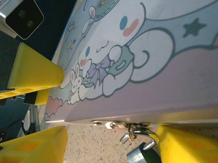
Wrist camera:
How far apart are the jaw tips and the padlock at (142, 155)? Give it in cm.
About 3.2 centimeters.

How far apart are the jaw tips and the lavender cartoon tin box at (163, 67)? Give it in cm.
About 6.8 centimeters.

